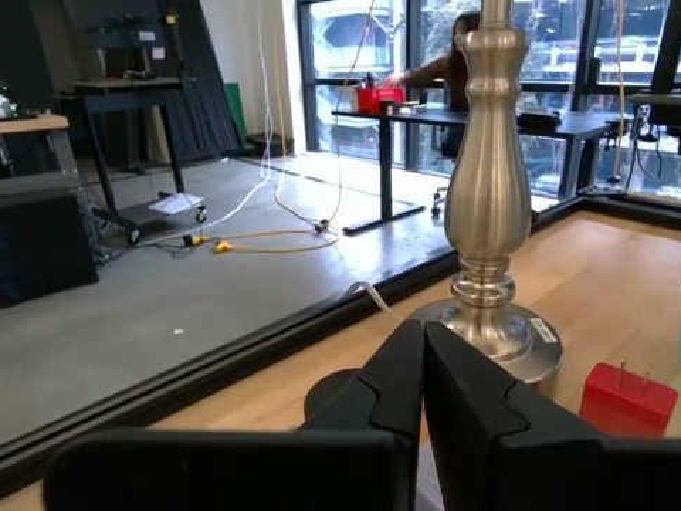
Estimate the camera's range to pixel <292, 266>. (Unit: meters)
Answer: I'd say 2.644 meters.
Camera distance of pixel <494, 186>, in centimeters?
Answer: 28.9 centimeters.
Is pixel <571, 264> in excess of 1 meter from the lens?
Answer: No.
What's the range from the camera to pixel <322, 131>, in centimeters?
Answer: Roughly 489.1 centimeters.
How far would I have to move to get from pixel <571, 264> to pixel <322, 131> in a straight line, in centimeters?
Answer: 457.0 centimeters
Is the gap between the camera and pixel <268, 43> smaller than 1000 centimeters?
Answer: Yes.
